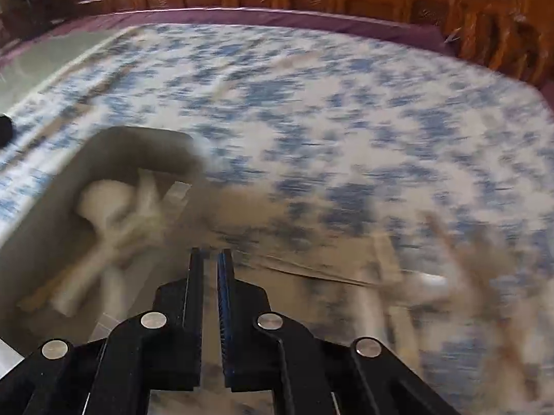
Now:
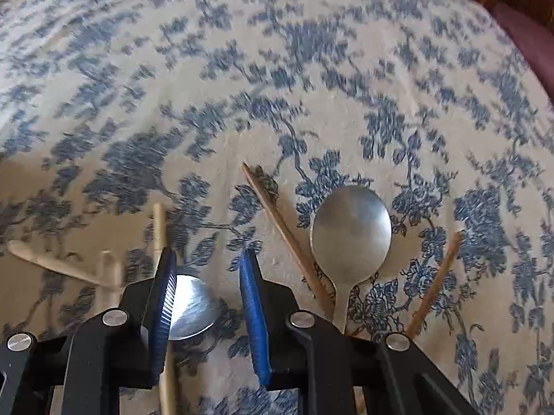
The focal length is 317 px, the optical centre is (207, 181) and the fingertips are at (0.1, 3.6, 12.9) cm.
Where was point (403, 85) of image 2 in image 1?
[493, 161]
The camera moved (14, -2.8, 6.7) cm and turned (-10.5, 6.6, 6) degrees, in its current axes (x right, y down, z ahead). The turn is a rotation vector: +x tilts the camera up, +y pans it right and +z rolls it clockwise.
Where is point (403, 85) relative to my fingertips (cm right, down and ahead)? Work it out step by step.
Match in image 1: (493, 161)
Lens distortion: too large to triangulate
Depth by eye ~ 21.7 cm
Right of the camera ~ 16.2 cm
Down from the camera ~ -8.0 cm
Offset = (right, down, depth) - fingertips = (16.2, -8.0, 21.7) - (0.1, 3.6, 12.9) = (16.1, -11.6, 8.8) cm
If I closed now, would that point be between the fingertips? no
